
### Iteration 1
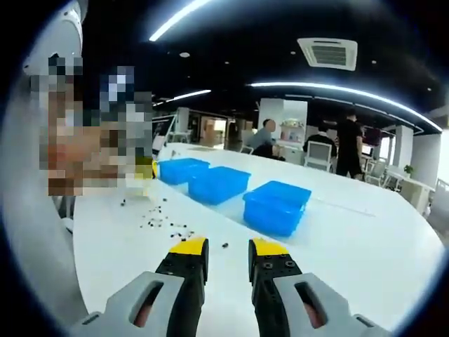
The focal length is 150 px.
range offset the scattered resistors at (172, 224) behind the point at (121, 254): 10 centimetres.

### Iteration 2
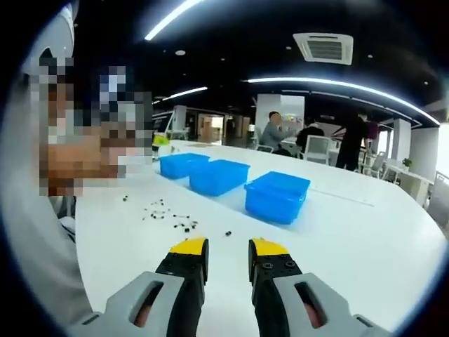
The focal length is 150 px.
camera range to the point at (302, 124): 353 centimetres.

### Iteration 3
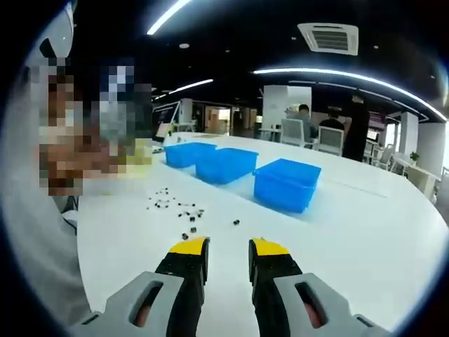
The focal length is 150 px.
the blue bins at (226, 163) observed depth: 34 centimetres.
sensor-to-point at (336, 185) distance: 36 centimetres.
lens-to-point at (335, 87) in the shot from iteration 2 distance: 300 centimetres.
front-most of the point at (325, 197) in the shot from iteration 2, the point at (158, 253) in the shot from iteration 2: The point at (158, 253) in the shot from iteration 2.
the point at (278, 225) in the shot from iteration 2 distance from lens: 26 centimetres.
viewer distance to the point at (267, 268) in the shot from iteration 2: 7 centimetres.
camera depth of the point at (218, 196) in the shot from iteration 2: 37 centimetres.
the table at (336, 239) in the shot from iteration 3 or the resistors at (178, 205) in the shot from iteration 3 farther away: The resistors.
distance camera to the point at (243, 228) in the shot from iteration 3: 21 centimetres.
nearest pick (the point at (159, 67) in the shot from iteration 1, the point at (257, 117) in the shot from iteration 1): The point at (159, 67) in the shot from iteration 1.
